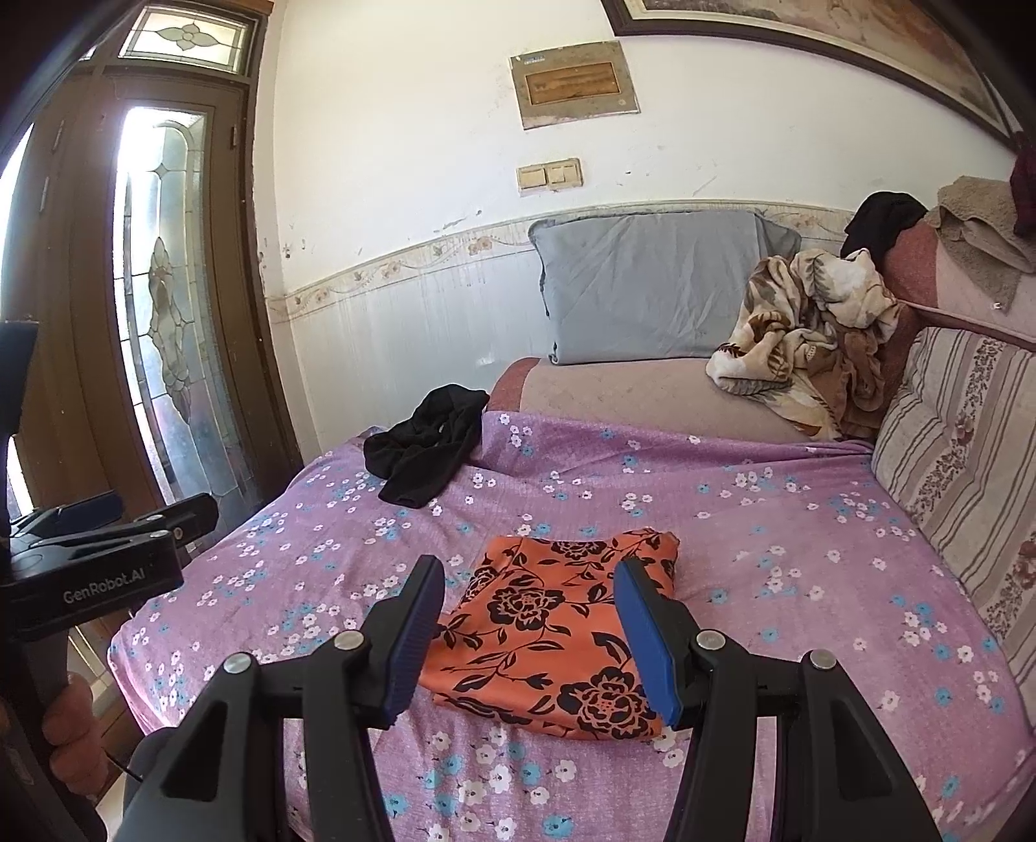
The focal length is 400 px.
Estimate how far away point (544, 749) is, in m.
0.275
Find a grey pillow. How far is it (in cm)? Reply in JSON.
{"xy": [654, 285], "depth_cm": 80.6}
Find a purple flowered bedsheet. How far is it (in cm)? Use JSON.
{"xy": [745, 519], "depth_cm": 55.2}
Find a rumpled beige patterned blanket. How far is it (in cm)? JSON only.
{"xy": [810, 331], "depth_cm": 63.7}
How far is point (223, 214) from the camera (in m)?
0.875
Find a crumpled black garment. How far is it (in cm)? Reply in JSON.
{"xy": [425, 454], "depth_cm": 82.0}
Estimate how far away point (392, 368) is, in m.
1.207
